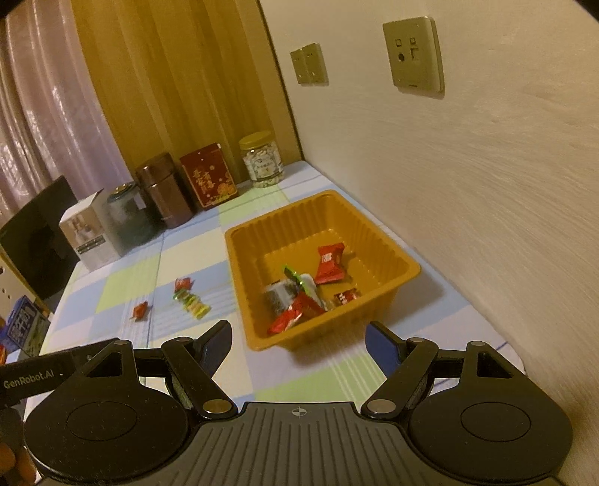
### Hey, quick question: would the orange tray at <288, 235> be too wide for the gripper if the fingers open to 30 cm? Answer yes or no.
no

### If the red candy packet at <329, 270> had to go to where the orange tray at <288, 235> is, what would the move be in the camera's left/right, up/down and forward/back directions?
6.3 cm to the left / 6.0 cm up / 10.2 cm forward

